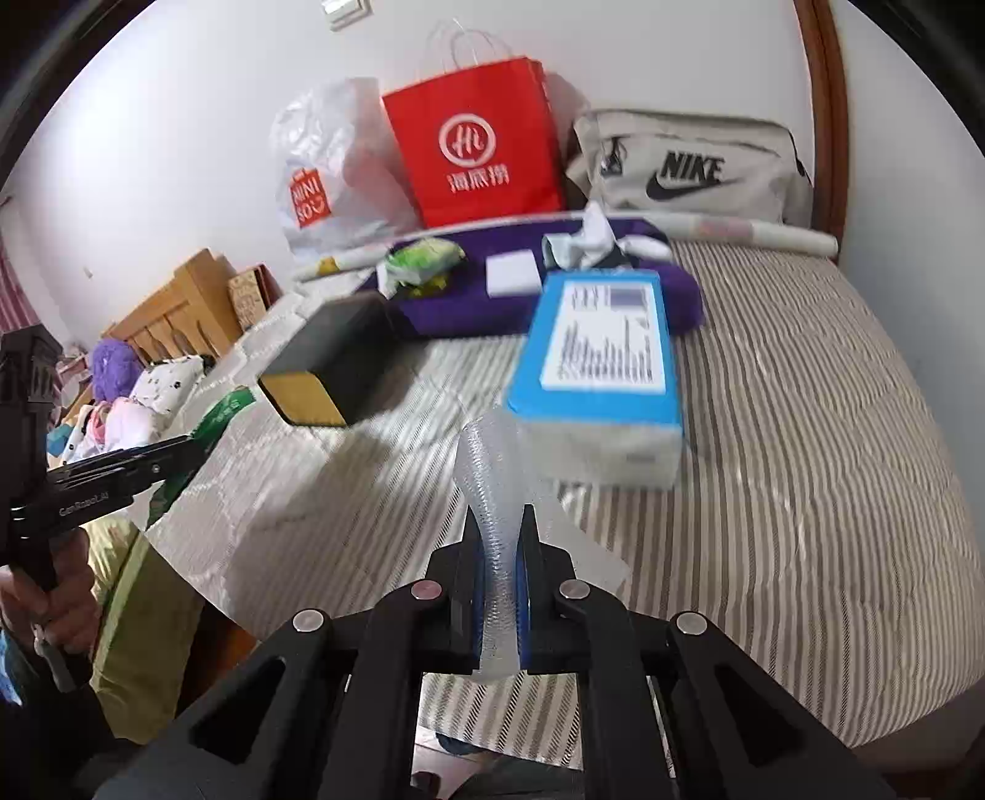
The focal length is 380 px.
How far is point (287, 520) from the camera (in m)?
0.242
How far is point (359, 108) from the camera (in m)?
0.417
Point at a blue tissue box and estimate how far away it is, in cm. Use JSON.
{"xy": [593, 401], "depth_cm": 17.8}
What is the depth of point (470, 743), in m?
0.130
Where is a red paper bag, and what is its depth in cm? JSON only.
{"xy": [477, 140], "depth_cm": 44.0}
